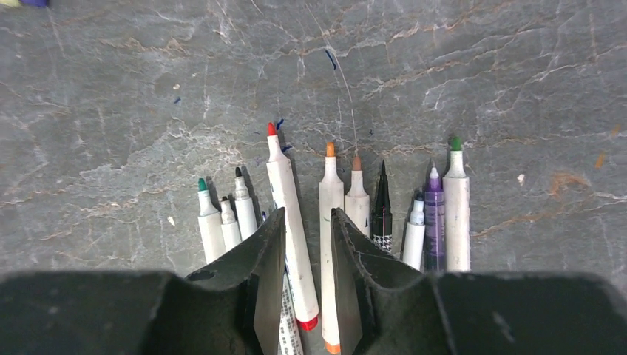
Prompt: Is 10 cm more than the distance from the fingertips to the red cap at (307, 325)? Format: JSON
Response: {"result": true}

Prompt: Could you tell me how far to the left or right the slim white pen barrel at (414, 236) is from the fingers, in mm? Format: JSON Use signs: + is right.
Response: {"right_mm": 55}

